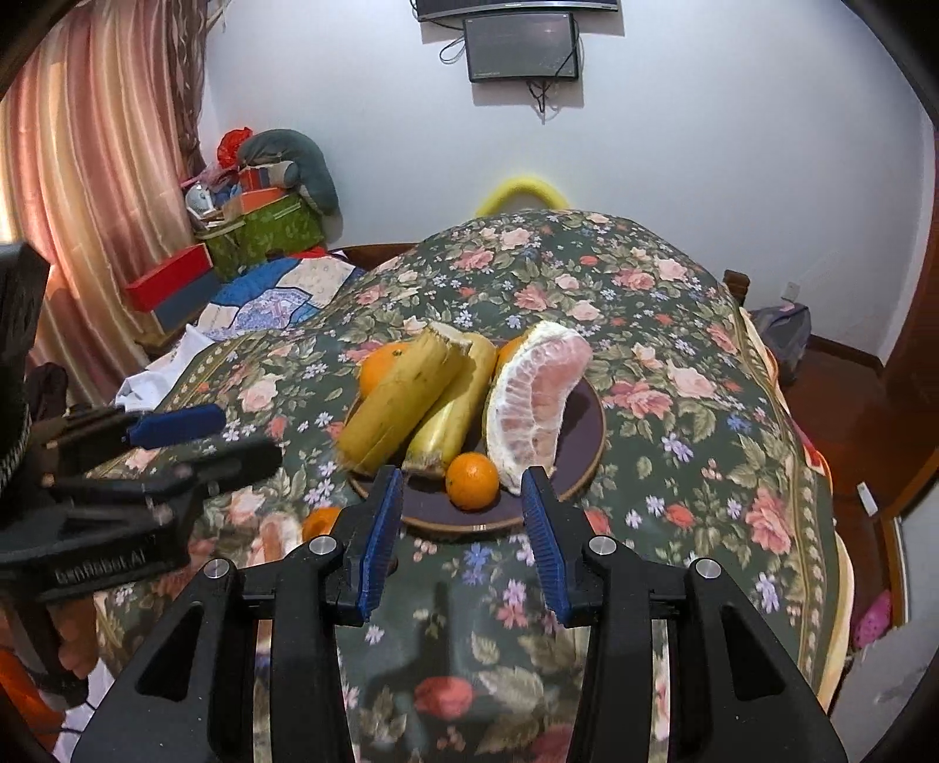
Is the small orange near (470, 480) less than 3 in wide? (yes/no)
yes

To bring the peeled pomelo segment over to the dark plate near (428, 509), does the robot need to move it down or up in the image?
down

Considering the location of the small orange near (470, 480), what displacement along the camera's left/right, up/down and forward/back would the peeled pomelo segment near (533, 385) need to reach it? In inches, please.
left by 1.6 in, then down by 2.2 in, then back by 0.9 in

